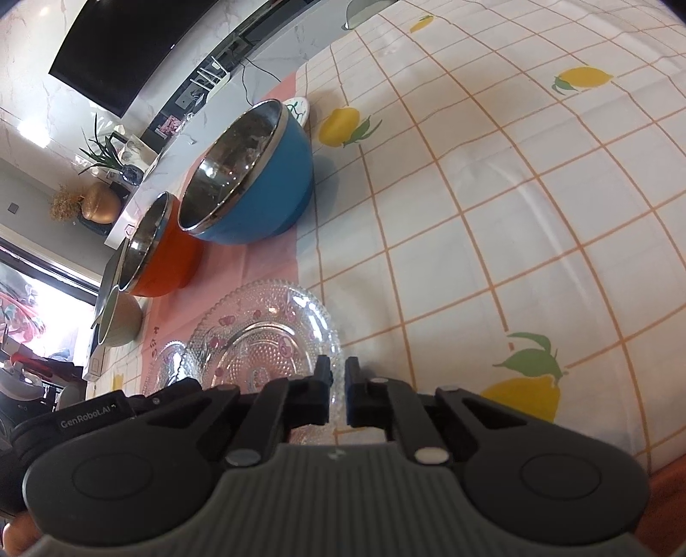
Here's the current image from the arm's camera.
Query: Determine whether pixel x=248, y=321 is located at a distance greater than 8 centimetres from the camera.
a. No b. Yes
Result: b
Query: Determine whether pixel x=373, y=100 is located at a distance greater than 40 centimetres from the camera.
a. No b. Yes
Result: a
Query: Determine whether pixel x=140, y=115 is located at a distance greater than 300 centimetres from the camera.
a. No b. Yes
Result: a
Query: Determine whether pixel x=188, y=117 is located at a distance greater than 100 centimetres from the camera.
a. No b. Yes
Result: b
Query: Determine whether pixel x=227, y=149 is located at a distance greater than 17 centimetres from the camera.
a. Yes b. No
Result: a
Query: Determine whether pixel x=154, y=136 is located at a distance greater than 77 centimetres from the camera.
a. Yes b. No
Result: a
